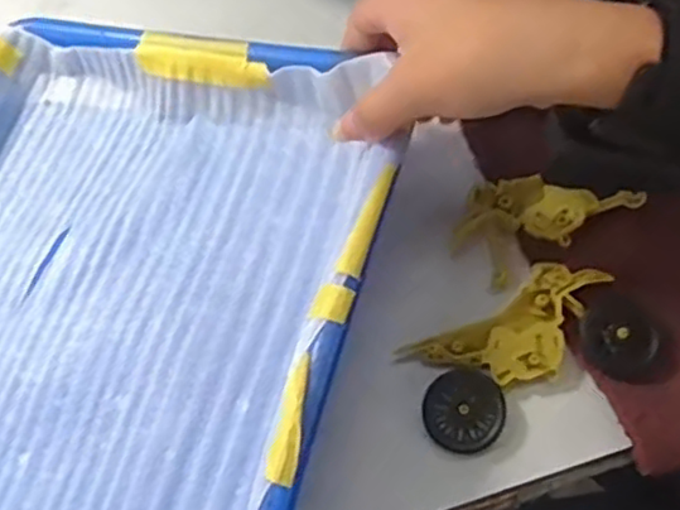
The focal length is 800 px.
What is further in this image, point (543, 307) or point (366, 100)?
point (543, 307)

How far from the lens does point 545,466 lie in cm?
37.3

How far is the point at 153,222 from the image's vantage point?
1.319ft

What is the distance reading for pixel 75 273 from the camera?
397 millimetres

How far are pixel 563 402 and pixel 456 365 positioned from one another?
5.5 cm

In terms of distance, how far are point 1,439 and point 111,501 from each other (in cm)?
6.4

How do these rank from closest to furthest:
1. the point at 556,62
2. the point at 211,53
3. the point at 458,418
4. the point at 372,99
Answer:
the point at 556,62 → the point at 372,99 → the point at 458,418 → the point at 211,53

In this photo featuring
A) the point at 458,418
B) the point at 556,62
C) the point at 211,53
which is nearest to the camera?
the point at 556,62

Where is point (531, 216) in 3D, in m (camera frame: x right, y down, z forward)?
(0.099, -0.020, 0.406)

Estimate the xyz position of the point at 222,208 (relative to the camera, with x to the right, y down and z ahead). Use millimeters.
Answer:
(-58, -23, 399)

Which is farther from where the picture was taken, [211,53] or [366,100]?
[211,53]

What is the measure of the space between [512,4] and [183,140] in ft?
0.638

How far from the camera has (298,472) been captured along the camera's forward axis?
1.014 feet

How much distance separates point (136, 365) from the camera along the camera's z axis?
1.204ft

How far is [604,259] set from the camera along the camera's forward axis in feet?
1.330

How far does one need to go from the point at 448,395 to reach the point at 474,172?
0.408ft

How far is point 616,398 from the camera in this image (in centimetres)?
36.7

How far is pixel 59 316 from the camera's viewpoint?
387 mm

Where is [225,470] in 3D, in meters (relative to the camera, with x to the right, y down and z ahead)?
(-0.049, 0.092, 0.343)

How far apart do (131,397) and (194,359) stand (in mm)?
32

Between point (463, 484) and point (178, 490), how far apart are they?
13.2 cm

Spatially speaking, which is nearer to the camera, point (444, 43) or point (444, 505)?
point (444, 43)

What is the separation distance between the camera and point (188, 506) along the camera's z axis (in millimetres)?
339
